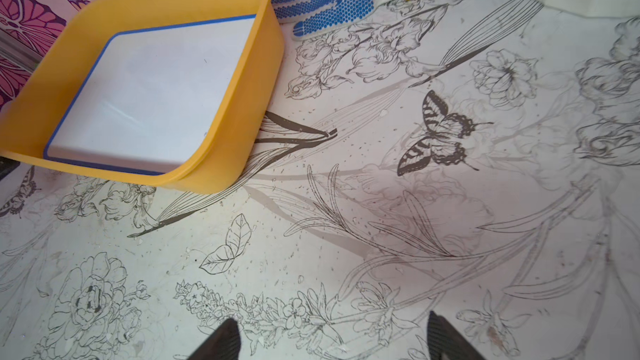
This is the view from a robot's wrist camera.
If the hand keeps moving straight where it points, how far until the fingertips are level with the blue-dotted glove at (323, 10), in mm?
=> 314 mm
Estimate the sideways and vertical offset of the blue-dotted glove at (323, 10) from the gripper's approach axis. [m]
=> left: 0.016 m / up: 0.152 m
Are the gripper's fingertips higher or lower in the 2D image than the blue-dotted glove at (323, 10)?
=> lower
